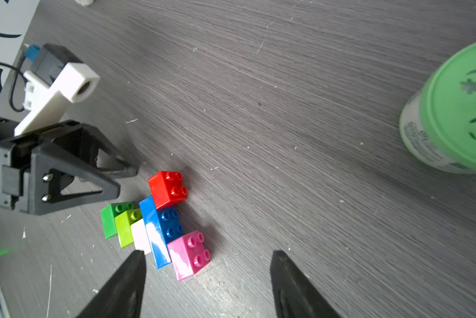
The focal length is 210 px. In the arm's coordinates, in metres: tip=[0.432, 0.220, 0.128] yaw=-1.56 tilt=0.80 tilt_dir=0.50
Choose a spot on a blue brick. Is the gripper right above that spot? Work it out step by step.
Blue brick: at (162, 224)
Spot straight below the gripper: (268, 226)
Gap right in the image ≈ -0.099 m
Gap up in the image ≈ -0.001 m
Image right, in the arm's axes = (cos(yaw), sin(yaw)) = (cos(-1.56), sin(-1.56)) = (0.011, -1.000)
Image up, in the arm's axes = (-sin(yaw), cos(yaw)) = (1.000, 0.011)
Move = gap right · image right + gap up · image up = -0.099 · (0.011, -1.000) + (-0.001) · (1.000, 0.011) = (-0.002, 0.099) m
Goal = tip + move = (0.432, 0.220) + (-0.002, 0.099) = (0.430, 0.319) m
Distance to move = √((-0.002)² + 0.099²) = 0.099 m
Lined up (within 0.02 m)? 0.099 ≥ 0.02, so no
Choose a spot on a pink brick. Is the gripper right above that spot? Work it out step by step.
Pink brick: at (189, 255)
Spot straight below the gripper: (268, 226)
Gap right in the image ≈ -0.065 m
Gap up in the image ≈ -0.023 m
Image right, in the arm's axes = (cos(yaw), sin(yaw)) = (cos(-1.56), sin(-1.56)) = (0.011, -1.000)
Image up, in the arm's axes = (-sin(yaw), cos(yaw)) = (1.000, 0.011)
Move = gap right · image right + gap up · image up = -0.065 · (0.011, -1.000) + (-0.023) · (1.000, 0.011) = (-0.024, 0.065) m
Goal = tip + move = (0.432, 0.220) + (-0.024, 0.065) = (0.408, 0.285) m
Distance to move = √((-0.024)² + 0.065²) = 0.069 m
Lined up (within 0.02 m)? 0.069 ≥ 0.02, so no
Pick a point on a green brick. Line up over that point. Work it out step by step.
Green brick: at (127, 217)
Spot straight below the gripper: (268, 226)
Gap right in the image ≈ -0.140 m
Gap up in the image ≈ 0.003 m
Image right, in the arm's axes = (cos(yaw), sin(yaw)) = (cos(-1.56), sin(-1.56)) = (0.011, -1.000)
Image up, in the arm's axes = (-sin(yaw), cos(yaw)) = (1.000, 0.011)
Move = gap right · image right + gap up · image up = -0.140 · (0.011, -1.000) + 0.003 · (1.000, 0.011) = (0.001, 0.140) m
Goal = tip + move = (0.432, 0.220) + (0.001, 0.140) = (0.433, 0.360) m
Distance to move = √(0.001² + 0.140²) = 0.140 m
Lined up already (within 0.02 m)? 0.140 ≥ 0.02, so no
